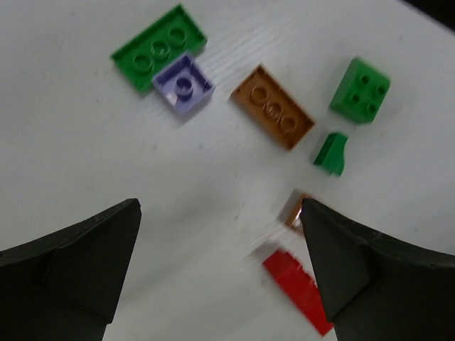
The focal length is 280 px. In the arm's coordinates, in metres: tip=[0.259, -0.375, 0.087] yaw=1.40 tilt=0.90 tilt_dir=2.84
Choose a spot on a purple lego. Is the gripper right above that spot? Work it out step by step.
Purple lego: pixel (180, 82)
Where the gripper would land: (207, 194)
Error right in the picture ~ -0.020 m
Error up in the picture ~ 0.082 m
Picture right, in the arm's axes = (cos(yaw), sin(yaw)) = (cos(1.40), sin(1.40)) = (0.170, 0.985)
Picture up, in the arm's axes = (-sin(yaw), cos(yaw)) = (-0.985, 0.170)
Move = error right * picture right + error up * picture up = -0.020 * (0.170, 0.985) + 0.082 * (-0.985, 0.170) = (-0.084, -0.006) m
Target = tip + move = (0.259, -0.375) + (-0.084, -0.006) = (0.175, -0.381) m
Distance to move = sqrt((-0.084)**2 + (-0.006)**2) = 0.084 m
Lined up (within 0.02 m)? 0.084 >= 0.02, so no
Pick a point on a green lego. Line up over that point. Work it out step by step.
Green lego: pixel (174, 35)
Where the gripper would land: (207, 194)
Error right in the picture ~ -0.025 m
Error up in the picture ~ 0.119 m
Picture right, in the arm's axes = (cos(yaw), sin(yaw)) = (cos(1.40), sin(1.40)) = (0.170, 0.985)
Picture up, in the arm's axes = (-sin(yaw), cos(yaw)) = (-0.985, 0.170)
Move = error right * picture right + error up * picture up = -0.025 * (0.170, 0.985) + 0.119 * (-0.985, 0.170) = (-0.121, -0.004) m
Target = tip + move = (0.259, -0.375) + (-0.121, -0.004) = (0.138, -0.379) m
Distance to move = sqrt((-0.121)**2 + (-0.004)**2) = 0.121 m
Already lined up (within 0.02 m)? 0.121 >= 0.02, so no
